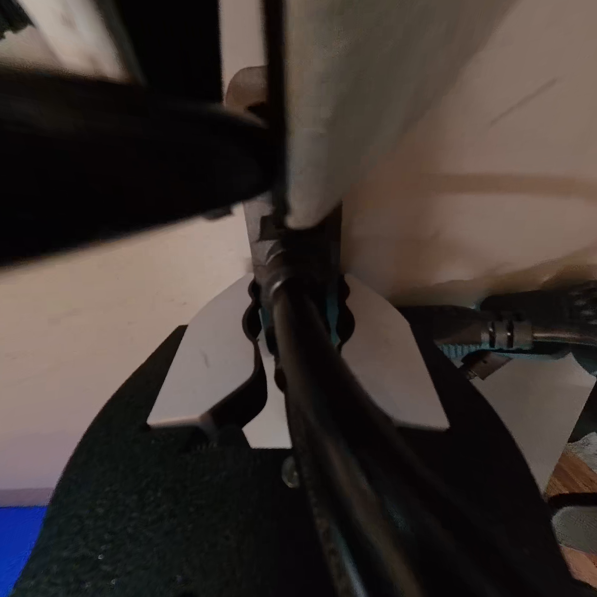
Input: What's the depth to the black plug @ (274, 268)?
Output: Roughly 8.4 centimeters from the viewpoint.
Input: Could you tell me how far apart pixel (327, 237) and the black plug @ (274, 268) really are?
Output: That's roughly 3.1 centimeters.
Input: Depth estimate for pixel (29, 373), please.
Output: 17.2 centimeters from the camera.
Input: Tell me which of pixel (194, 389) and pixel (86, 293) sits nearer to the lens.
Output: Going with pixel (194, 389).
